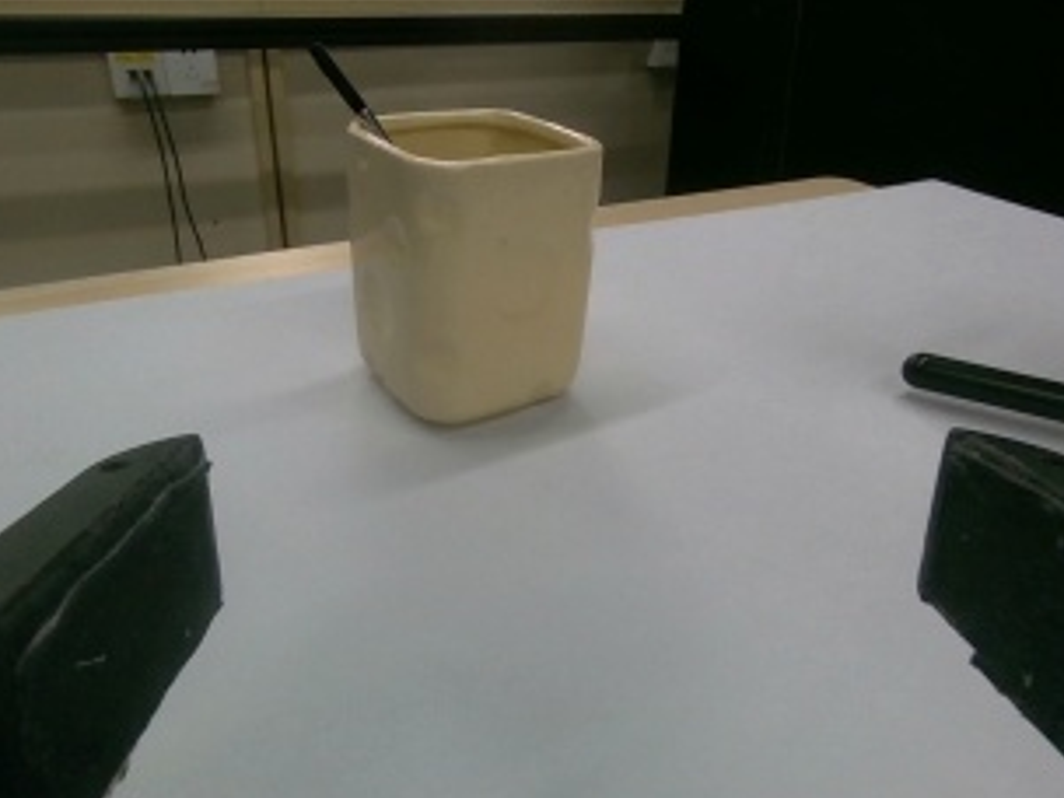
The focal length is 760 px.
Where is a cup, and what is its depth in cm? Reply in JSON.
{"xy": [470, 194], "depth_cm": 25.7}
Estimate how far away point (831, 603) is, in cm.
23.9
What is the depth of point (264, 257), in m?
0.53
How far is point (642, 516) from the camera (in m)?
0.27
